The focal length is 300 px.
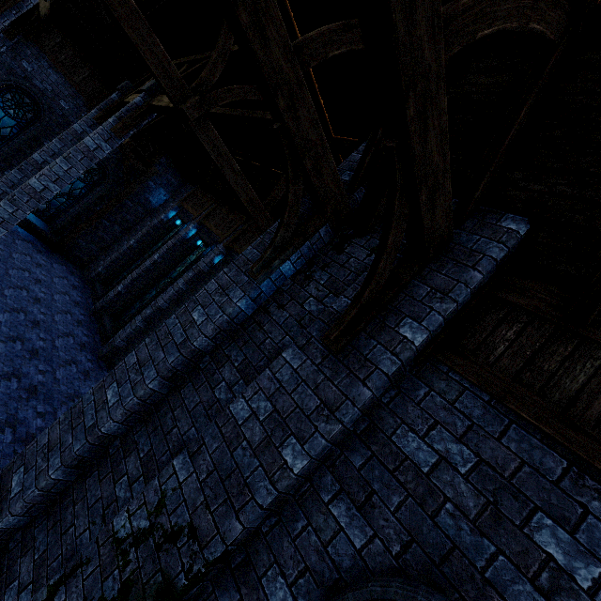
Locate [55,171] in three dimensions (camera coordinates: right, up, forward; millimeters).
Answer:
(-6032, 3184, 7410)

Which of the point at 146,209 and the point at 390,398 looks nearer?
the point at 390,398

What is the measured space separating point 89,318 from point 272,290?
37.0 feet

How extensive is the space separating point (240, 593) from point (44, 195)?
364 inches

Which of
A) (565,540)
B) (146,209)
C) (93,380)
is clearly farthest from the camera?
(146,209)

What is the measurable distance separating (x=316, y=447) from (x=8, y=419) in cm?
698

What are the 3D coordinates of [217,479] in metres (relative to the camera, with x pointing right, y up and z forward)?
(-0.74, -1.60, 2.68)

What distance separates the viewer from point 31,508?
360cm

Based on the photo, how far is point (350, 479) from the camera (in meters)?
2.51

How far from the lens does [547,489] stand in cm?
200

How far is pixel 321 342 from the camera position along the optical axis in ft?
9.99

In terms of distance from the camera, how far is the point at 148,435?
3666 millimetres

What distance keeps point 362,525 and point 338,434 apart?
2.15 feet

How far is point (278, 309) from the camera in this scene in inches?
156

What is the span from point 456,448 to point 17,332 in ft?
34.5

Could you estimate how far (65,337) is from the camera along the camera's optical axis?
31.7ft

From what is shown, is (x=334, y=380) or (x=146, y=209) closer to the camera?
(x=334, y=380)

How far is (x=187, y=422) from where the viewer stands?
11.6 feet

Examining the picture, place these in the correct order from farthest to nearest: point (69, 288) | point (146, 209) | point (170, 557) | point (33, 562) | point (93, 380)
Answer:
point (146, 209), point (69, 288), point (93, 380), point (33, 562), point (170, 557)

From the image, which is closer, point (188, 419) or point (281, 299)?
point (188, 419)

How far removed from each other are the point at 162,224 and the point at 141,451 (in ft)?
44.9

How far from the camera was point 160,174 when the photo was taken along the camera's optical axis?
15492mm

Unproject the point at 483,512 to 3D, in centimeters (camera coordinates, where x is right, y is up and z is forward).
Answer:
(126, -146, 207)
